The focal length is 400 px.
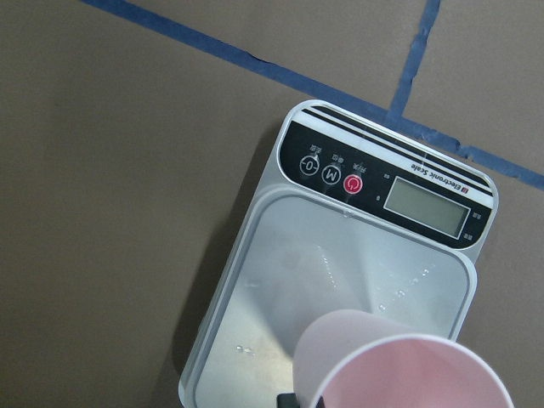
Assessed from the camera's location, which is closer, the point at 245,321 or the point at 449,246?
the point at 245,321

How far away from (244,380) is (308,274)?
0.073 m

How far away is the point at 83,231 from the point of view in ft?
0.796

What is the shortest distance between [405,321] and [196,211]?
0.144 meters

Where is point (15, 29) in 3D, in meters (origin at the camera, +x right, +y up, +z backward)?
(-0.150, 0.104, -0.229)

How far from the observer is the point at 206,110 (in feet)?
0.805

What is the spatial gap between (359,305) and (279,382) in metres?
0.066

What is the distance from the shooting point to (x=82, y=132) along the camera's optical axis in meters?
0.238

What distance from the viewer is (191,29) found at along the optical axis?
0.792ft

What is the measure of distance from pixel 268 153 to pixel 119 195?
96 mm

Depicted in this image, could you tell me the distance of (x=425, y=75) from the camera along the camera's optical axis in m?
0.260

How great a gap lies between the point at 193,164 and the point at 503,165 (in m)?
0.209

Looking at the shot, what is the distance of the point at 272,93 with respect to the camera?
0.249 meters

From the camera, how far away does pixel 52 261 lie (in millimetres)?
242

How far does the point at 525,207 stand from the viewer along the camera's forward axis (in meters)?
0.275

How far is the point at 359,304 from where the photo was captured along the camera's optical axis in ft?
0.770

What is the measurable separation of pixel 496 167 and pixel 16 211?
31.1 cm

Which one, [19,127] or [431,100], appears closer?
[19,127]

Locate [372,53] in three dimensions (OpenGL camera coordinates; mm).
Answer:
(65, 99, -255)

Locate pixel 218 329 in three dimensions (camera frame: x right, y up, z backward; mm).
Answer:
(-31, -70, -226)
